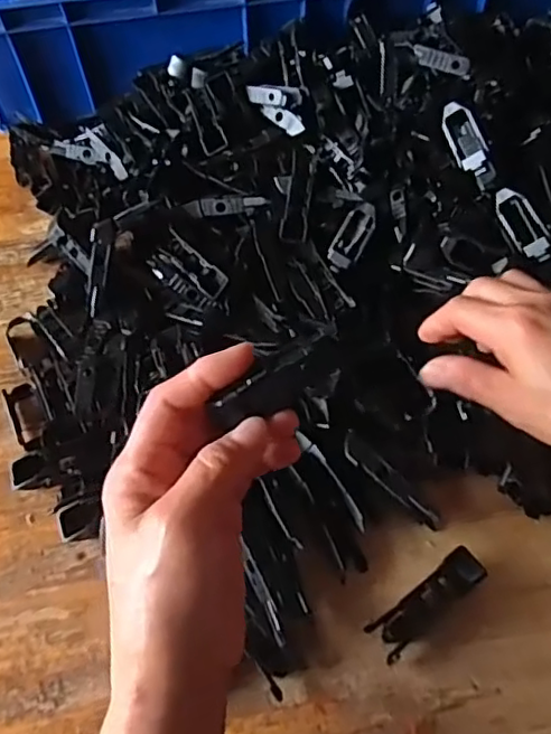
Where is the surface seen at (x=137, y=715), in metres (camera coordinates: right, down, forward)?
(-0.049, 0.120, 0.245)

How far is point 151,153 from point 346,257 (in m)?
0.165

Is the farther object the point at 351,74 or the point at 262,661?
the point at 351,74

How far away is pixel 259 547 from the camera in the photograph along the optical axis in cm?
34.6

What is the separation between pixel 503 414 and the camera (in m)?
0.333

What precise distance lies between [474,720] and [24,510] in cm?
25.8

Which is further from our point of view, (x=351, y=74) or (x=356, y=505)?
(x=351, y=74)

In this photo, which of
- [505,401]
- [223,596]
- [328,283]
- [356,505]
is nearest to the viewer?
[223,596]

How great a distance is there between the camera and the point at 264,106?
1.517ft

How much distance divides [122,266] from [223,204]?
85mm

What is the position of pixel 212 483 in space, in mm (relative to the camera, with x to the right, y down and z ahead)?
(-25, 44, 258)

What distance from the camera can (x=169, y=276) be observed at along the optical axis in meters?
0.437

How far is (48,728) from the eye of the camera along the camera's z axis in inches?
13.11

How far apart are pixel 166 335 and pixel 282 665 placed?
0.637 ft

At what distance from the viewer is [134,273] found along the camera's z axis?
0.452 meters

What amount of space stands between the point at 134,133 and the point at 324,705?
39.3 cm

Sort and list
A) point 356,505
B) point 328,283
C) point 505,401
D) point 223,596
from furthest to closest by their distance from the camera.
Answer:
1. point 328,283
2. point 356,505
3. point 505,401
4. point 223,596

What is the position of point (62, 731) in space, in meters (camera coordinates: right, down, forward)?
(-0.103, 0.171, 0.334)

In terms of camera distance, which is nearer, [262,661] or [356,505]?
[262,661]

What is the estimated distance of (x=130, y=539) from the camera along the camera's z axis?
25.6cm

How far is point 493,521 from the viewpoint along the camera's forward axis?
378 mm

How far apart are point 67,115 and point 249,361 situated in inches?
15.94

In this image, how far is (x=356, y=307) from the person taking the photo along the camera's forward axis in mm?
417
